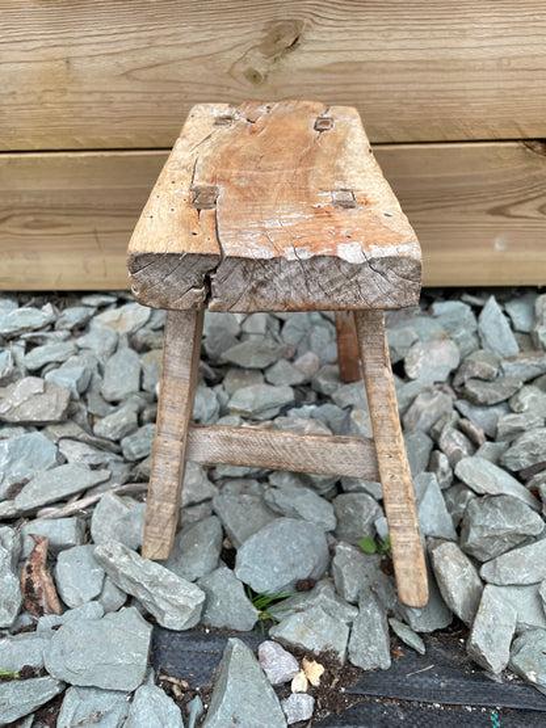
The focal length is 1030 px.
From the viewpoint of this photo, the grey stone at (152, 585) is 715 millimetres away.
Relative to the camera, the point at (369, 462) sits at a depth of 707 millimetres.
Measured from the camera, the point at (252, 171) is 701 millimetres away.
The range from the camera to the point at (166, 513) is 727 millimetres.
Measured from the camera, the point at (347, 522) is 794 millimetres away.
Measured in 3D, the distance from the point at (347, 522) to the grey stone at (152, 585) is 164 millimetres.
